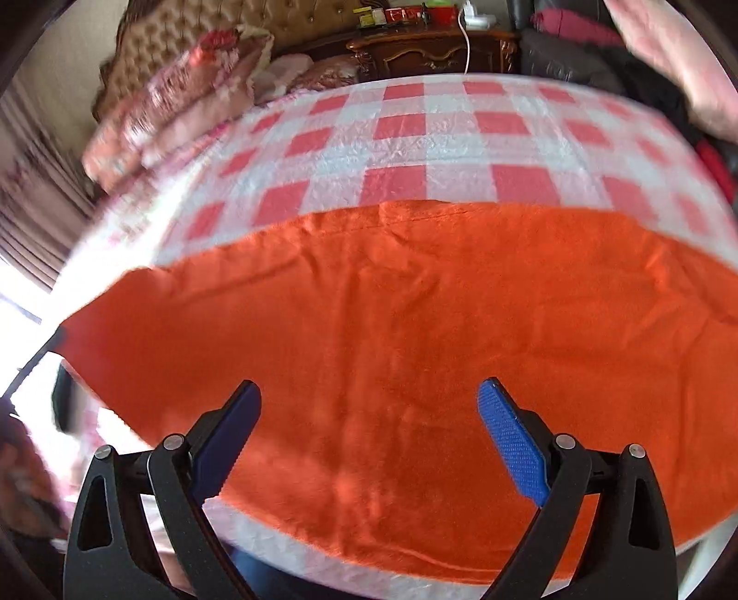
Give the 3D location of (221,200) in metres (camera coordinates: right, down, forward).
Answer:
(-0.182, -0.127, 0.294)

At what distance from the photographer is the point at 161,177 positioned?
0.774 m

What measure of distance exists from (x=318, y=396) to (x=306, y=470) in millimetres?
46

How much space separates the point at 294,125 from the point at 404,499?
43.1 centimetres

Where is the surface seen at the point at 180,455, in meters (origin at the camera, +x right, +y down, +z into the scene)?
(-0.053, 0.042, 0.058)

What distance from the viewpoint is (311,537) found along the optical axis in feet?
0.405

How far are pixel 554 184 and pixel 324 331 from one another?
0.713ft

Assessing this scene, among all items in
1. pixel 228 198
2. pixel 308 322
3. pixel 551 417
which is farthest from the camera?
pixel 228 198

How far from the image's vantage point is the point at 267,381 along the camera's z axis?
17.3 centimetres

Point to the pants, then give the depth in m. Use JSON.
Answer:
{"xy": [392, 314], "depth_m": 0.167}

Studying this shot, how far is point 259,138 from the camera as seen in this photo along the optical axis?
13.64 inches

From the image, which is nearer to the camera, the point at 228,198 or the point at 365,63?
the point at 228,198

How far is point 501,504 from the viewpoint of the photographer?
0.109 m

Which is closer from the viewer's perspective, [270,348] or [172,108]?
[270,348]

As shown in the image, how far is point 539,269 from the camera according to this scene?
0.145 meters

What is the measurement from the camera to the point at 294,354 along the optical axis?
0.577 ft

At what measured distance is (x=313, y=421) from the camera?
0.508 feet
